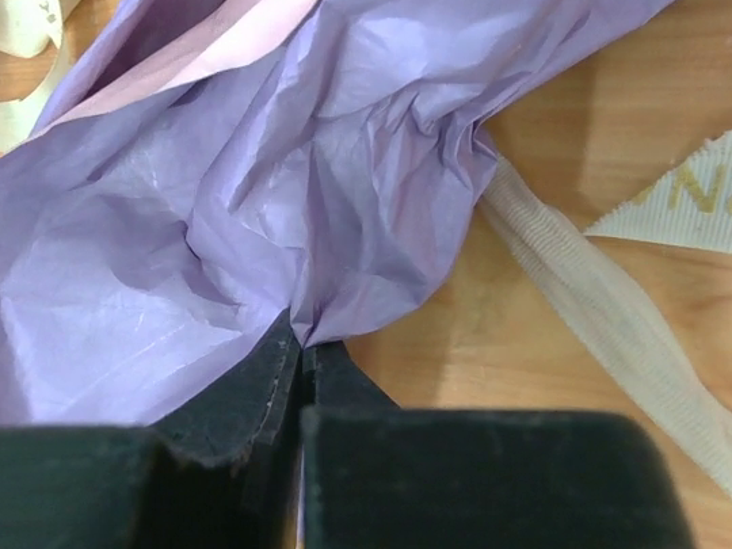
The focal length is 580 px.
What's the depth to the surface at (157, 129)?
That's 15.0cm.

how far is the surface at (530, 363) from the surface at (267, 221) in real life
My estimate is 7.5cm.

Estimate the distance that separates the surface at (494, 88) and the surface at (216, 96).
Close to 6.8cm.

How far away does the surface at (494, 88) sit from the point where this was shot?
Its depth is about 11.5cm.

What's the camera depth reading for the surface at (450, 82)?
11.0cm.

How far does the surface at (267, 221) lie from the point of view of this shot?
Roughly 13.0cm from the viewpoint.

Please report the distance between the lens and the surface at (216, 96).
I'd say 14.1cm.

